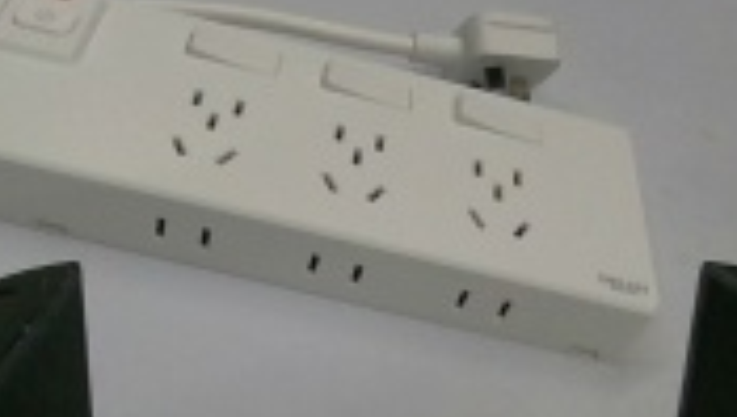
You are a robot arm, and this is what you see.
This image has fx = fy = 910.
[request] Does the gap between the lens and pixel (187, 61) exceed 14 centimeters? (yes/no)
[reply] Yes
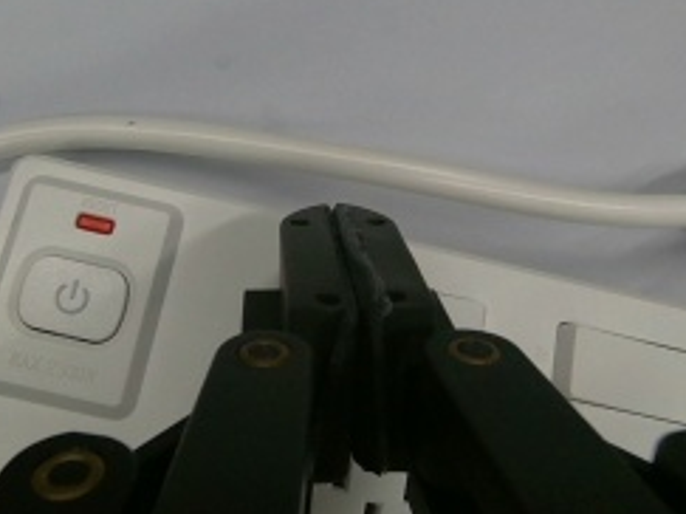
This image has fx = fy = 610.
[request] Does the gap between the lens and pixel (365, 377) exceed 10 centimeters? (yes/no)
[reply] No
